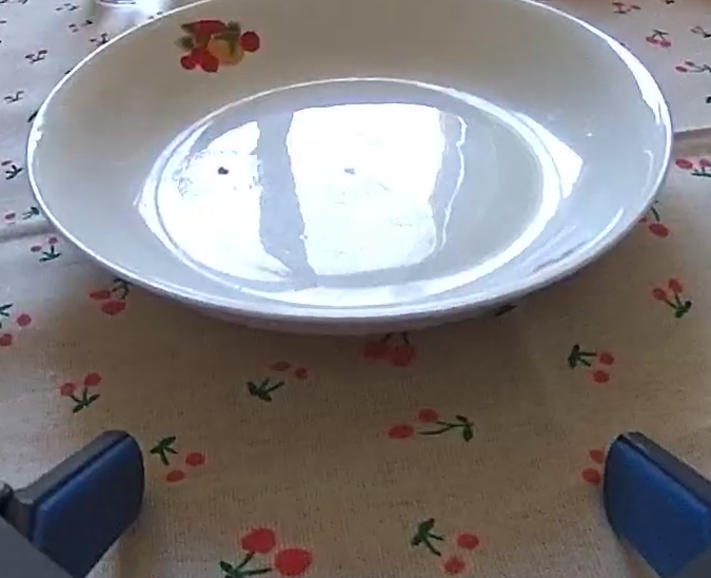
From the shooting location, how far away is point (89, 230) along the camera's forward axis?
0.182 meters

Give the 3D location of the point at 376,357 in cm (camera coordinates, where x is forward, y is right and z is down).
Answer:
(18.4, 0.5, 1.6)

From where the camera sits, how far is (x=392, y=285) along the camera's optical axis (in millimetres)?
197

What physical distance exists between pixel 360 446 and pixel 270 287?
0.166 ft

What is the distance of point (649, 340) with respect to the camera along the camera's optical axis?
18.3 cm

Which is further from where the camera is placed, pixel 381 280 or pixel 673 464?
pixel 381 280

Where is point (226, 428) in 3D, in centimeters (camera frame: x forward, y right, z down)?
(17.0, -2.8, 3.1)

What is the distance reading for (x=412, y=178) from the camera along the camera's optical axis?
234 mm

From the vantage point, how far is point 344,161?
24.1 centimetres

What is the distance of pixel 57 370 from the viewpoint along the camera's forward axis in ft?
0.601

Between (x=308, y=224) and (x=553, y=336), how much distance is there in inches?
2.98

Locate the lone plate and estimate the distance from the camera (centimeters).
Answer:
(350, 149), 24.6 centimeters

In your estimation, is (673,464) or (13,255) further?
(13,255)

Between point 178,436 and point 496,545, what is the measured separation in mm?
72

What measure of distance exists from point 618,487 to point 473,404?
1.76 inches

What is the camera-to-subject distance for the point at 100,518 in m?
0.122

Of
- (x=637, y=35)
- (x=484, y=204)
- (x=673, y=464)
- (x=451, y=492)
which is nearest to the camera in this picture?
(x=673, y=464)

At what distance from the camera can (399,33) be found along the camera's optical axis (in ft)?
0.901
